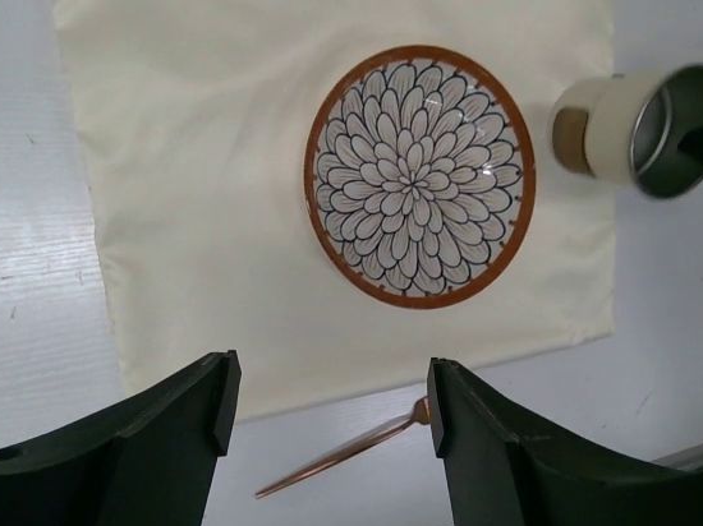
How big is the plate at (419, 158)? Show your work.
Actual span: about 20.5 cm
Edge pixels: (419, 46), (419, 308)
Span in the image = 308 - 46 = 262 px
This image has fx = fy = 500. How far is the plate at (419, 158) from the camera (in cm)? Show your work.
Distance = focal length * actual span / span in the image = 500 * 20.5 / 262 = 39.1 cm
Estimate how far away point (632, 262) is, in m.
0.53
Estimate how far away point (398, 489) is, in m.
0.47
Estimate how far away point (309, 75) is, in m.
0.39
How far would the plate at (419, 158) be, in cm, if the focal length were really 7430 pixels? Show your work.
Distance = focal length * actual span / span in the image = 7430 * 20.5 / 262 = 581.4 cm
